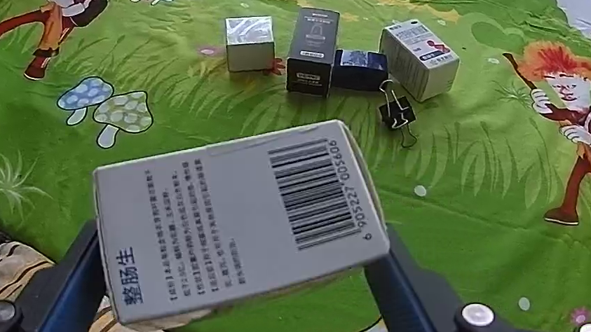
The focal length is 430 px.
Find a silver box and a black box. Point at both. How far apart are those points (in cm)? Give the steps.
Silver box: at (249, 43), depth ≈ 37.9 cm
Black box: at (313, 52), depth ≈ 35.9 cm
Gap in the image plane ≈ 5.4 cm
Depth gap = 37.9 − 35.9 = 2.0 cm
Total distance = √(gap in the image plane² + depth gap²) = √(5.4² + 2.0²) = 5.8 cm
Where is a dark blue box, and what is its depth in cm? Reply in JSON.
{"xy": [358, 69], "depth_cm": 36.5}
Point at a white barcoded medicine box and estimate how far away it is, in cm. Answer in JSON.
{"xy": [234, 216], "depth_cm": 9.7}
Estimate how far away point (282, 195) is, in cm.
10.1
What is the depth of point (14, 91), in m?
0.395
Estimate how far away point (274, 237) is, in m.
0.095
